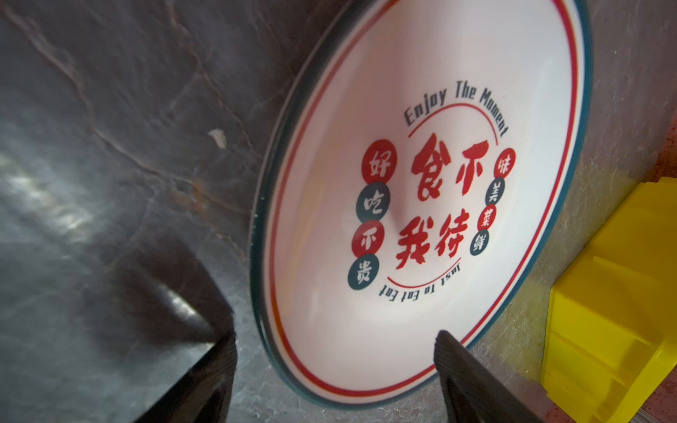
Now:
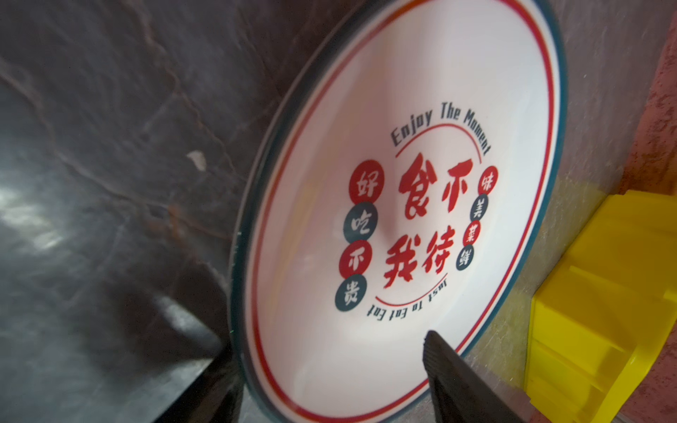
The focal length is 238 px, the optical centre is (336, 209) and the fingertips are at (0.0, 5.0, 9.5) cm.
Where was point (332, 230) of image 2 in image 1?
[345, 209]
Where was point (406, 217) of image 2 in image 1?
[419, 199]
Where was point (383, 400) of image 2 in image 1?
[394, 378]
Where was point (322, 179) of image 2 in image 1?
[334, 157]
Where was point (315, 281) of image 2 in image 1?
[329, 258]
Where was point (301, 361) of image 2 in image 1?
[316, 335]
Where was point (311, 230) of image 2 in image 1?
[325, 207]
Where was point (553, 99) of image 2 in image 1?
[577, 76]
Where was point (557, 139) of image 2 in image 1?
[580, 121]
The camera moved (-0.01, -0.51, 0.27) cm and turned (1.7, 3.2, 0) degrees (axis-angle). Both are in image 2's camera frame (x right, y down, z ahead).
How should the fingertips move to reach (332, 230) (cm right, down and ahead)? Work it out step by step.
In image 1: (345, 209)
Lens distortion: small, but non-square pixels can throw off triangulation
Depth by eye ≈ 9.4 cm
Right of the camera = (x − centre x) × depth ÷ focal length = (332 − 336) × 9.4 ÷ 238 = -0.2 cm
Down from the camera = (y − centre y) × depth ÷ focal length = (230 − 209) × 9.4 ÷ 238 = 0.8 cm
Offset = (right, down, depth) − fingertips = (-0.2, 0.8, 9.4) − (0.0, 5.0, 9.5) = (-0.2, -4.2, -0.1) cm
If I closed now, would that point be between the fingertips? no
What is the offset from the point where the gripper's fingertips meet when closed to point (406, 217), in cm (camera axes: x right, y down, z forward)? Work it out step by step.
In image 1: (419, 199)
Lens distortion: small
Corrected for the turn = (419, 199) rotated by (-1.7, -3.2, 0) degrees = (404, 206)
Shift in y = 206 − 217 = -11 px
Pixels from centre = 206 − 209 = -3 px
Depth = (focal length × move down − pixels from centre × move ahead) ÷ shift = (238 × (-0.51) − (-3) × 0.27) ÷ (-11) = (-121.38 − (-0.81)) ÷ (-11) = -120.57 ÷ (-11) = 11.0 cm
Right of the camera = (x − centre x) × depth ÷ focal length = (406 − 336) × 11.0 ÷ 238 = 3.2 cm
Down from the camera = (y − centre y) × depth ÷ focal length = (217 − 209) × 11.0 ÷ 238 = 0.4 cm
Offset = (right, down, depth) − fingertips = (3.2, 0.4, 11.0) − (0.0, 5.0, 9.5) = (3.2, -4.6, 1.5) cm
If I closed now, would that point be between the fingertips? no
